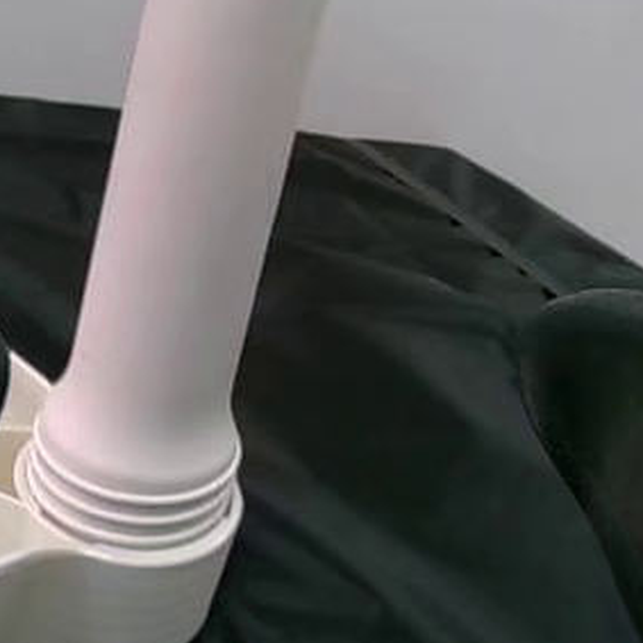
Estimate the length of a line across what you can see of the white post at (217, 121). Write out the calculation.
Actual span ≈ 3.5 cm
Opposite edges: (128, 100), (292, 139)
Span in the image = sqrt((292 - 128)^2 + (139 - 100)^2) = 169 px
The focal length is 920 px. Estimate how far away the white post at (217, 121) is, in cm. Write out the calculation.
Depth = focal length * actual span / span in the image = 920 * 3.5 / 169 = 19.1 cm
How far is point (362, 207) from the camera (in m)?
0.612
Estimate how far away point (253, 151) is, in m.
0.184
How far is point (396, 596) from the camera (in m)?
0.255
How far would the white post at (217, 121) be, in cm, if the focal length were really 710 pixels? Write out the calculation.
Depth = focal length * actual span / span in the image = 710 * 3.5 / 169 = 14.7 cm
